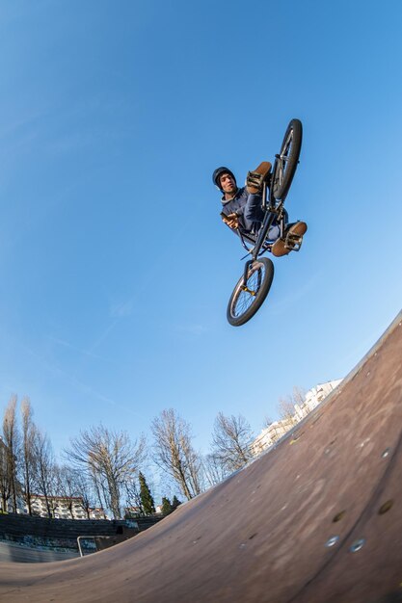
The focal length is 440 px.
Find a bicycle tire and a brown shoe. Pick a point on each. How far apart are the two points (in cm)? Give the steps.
Bicycle tire: pixel (287, 160), depth ~ 269.7 cm
Brown shoe: pixel (289, 239), depth ~ 282.1 cm
Offset across the image ~ 46.7 cm
Depth offset = 282.1 - 269.7 = 12.4 cm
Distance = sqrt(offset across the image**2 + depth offset**2) = sqrt(46.7**2 + 12.4**2) = 48.3 cm
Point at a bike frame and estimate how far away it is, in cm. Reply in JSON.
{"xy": [265, 226], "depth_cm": 290.6}
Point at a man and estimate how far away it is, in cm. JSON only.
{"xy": [251, 206], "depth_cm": 295.0}
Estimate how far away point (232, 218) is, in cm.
310.0
